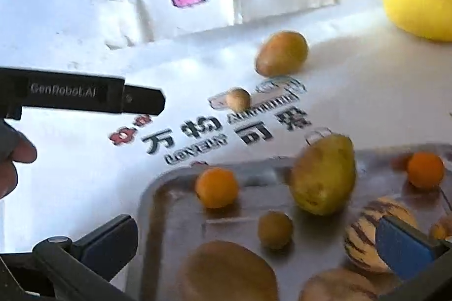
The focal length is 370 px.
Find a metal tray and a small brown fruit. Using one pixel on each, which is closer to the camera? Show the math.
Metal tray: at (171, 217), depth ≈ 30.2 cm
Small brown fruit: at (275, 226), depth ≈ 26.5 cm
Comparison: 26.5 < 30.2
Answer: small brown fruit
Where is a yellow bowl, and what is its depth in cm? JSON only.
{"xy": [429, 13], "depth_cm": 47.3}
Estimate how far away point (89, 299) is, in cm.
6.1
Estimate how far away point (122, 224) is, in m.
0.113
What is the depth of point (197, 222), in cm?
29.8
